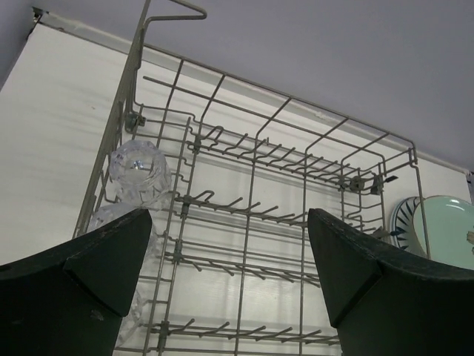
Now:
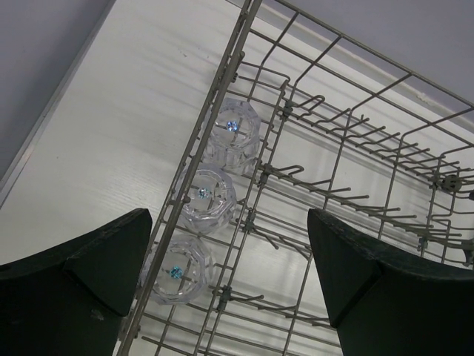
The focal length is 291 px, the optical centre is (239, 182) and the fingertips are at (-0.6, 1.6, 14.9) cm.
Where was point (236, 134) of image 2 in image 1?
[143, 171]
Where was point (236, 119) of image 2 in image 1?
[141, 157]
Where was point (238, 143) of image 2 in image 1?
[145, 179]
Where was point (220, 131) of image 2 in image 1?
[127, 171]
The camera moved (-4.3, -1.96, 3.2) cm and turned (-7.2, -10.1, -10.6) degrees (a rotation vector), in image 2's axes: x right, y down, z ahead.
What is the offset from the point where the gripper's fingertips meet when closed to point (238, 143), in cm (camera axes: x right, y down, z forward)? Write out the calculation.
Match in image 1: (145, 179)
Lens distortion: small
Without the rotation = (145, 179) rotated by (7.2, 10.1, 10.6) degrees = (204, 131)
Disparity in x = 204 - 238 = -34 px
Pixels from centre = 204 - 239 = -35 px
Depth = (focal length · move right - pixels from centre · move ahead) / disparity = (291 · (-4.3) - (-35) · 3.2) / (-34) = (-1251.3 - (-112)) / (-34) = -1139.3 / (-34) = 33.5 cm
Right of the camera = (x - centre x) · depth / focal length = (238 - 239) · 33.5 / 291 = -0.1 cm
Down from the camera = (y - centre y) · depth / focal length = (143 - 182) · 33.5 / 291 = -4.5 cm
Offset = (right, down, depth) - fingertips = (-0.1, -4.5, 33.5) - (-0.6, 1.6, 14.9) = (0.5, -6.1, 18.6) cm
Between the fingers? no
